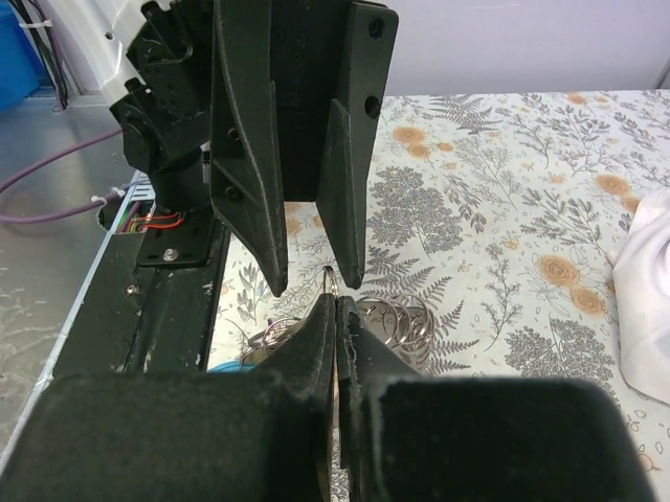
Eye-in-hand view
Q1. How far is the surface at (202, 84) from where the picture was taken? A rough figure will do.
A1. roughly 28 cm

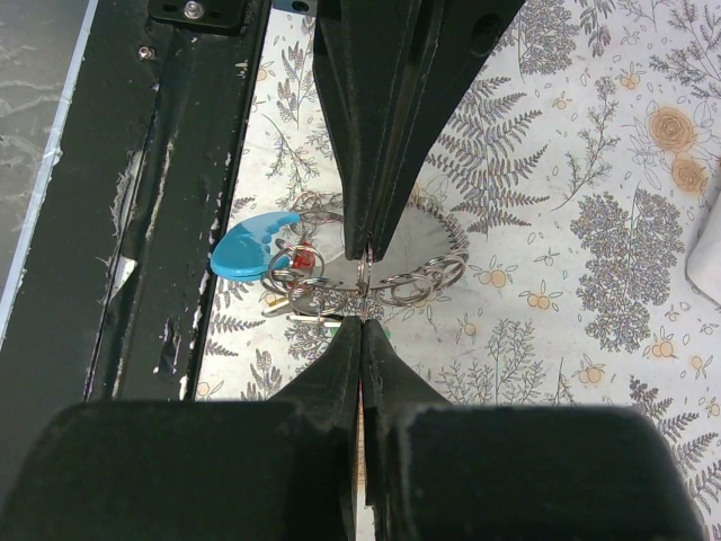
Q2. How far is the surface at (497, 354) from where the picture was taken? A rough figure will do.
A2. roughly 30 cm

